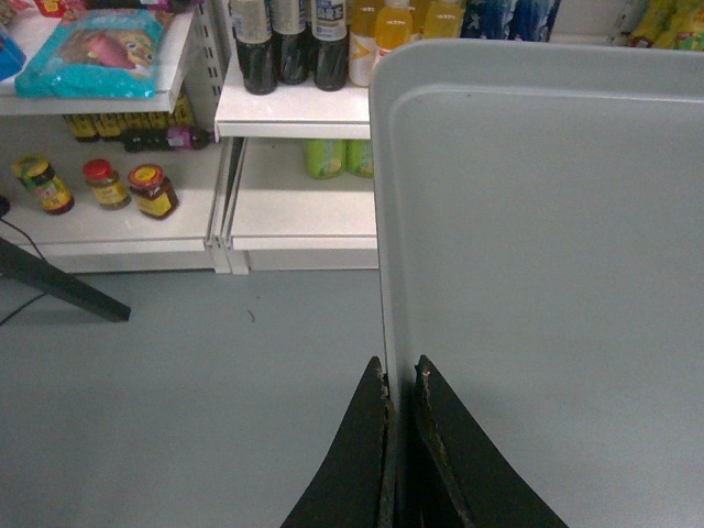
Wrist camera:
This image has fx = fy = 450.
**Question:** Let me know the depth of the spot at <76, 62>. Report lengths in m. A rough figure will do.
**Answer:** 0.72

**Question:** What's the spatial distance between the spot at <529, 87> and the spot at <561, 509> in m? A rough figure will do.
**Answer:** 0.15

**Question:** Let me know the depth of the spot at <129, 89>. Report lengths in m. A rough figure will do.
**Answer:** 0.72

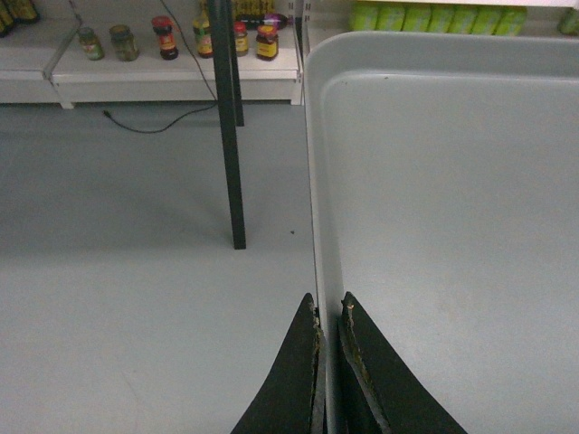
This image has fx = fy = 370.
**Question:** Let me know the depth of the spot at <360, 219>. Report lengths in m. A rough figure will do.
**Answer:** 0.13

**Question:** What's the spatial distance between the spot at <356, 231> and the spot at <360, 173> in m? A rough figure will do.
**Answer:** 0.03

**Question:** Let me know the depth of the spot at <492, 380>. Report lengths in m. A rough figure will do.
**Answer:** 0.10

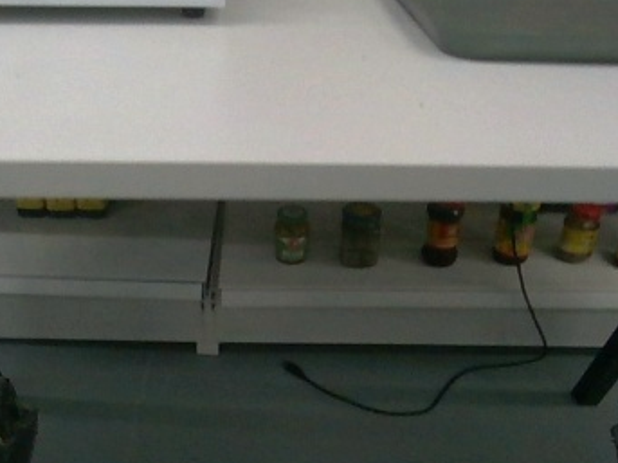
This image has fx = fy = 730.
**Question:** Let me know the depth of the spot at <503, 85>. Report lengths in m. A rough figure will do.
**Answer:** 0.48

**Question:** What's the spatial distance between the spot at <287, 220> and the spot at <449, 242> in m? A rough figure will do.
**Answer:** 0.30

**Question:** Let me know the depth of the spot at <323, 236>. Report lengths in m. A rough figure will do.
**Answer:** 1.44

